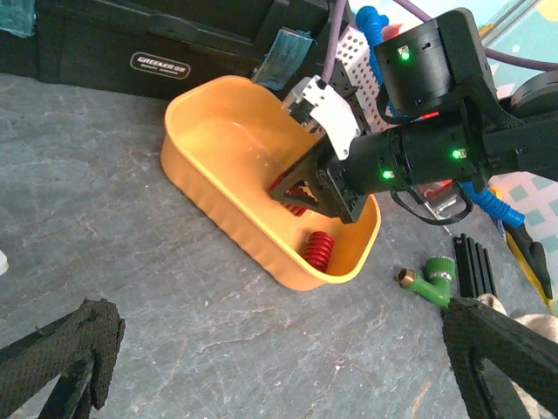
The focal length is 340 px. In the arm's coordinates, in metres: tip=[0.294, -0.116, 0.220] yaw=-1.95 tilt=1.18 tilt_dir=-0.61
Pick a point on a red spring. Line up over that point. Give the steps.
Red spring: at (318, 249)
Spot straight below the gripper: below the picture
Error right in the picture: about 0.136 m
Error up in the picture: about 0.172 m
Picture right, in the arm's axes = (cos(yaw), sin(yaw)) = (cos(-1.95), sin(-1.95)) = (-0.370, -0.929)
Picture up, in the arm's axes = (-sin(yaw), cos(yaw)) = (0.929, -0.370)
Move = error right * picture right + error up * picture up = 0.136 * (-0.370, -0.929) + 0.172 * (0.929, -0.370) = (0.109, -0.190) m
New position = tip + move = (0.294, -0.116) + (0.109, -0.190) = (0.403, -0.306) m
Length of the move = sqrt(0.109^2 + (-0.190)^2) = 0.219 m
Lined up to begin with (within 0.02 m)? 0.219 >= 0.02, so no
